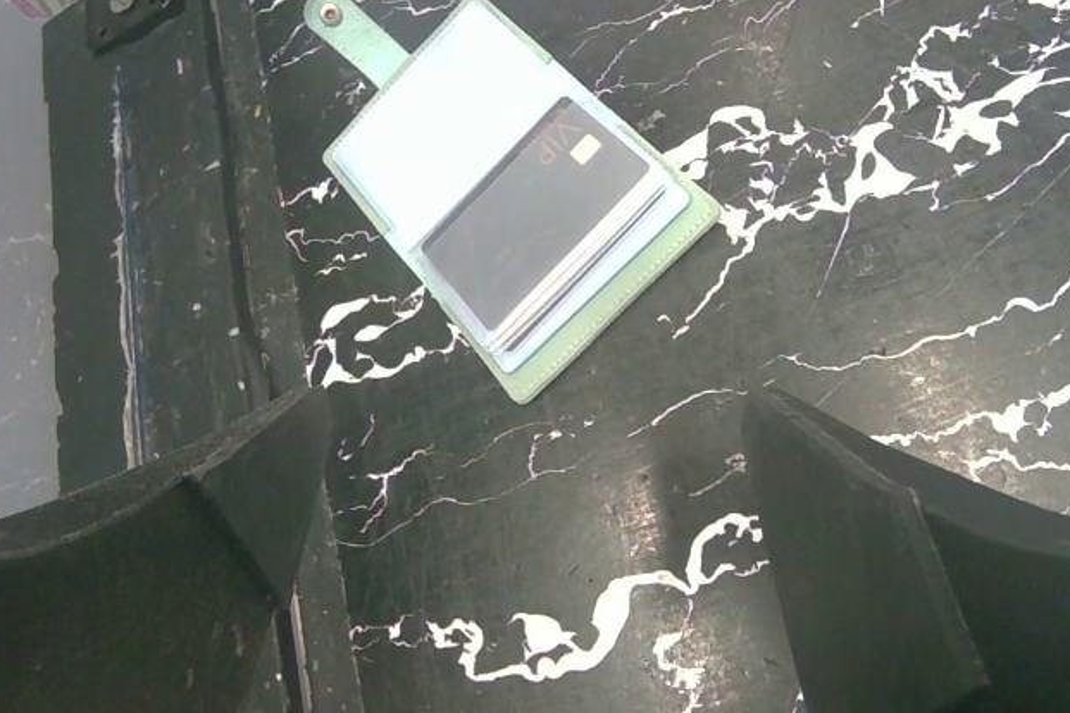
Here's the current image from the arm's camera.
In real life, the black card at (536, 214) is about 3.3 in long.
The camera sees the black card at (536, 214) at a depth of 11.3 in.
Looking through the camera, the light blue card at (424, 111) is about 12.7 in away.
Between the light blue card at (424, 111) and the black card at (536, 214), the distance is 3.1 in.
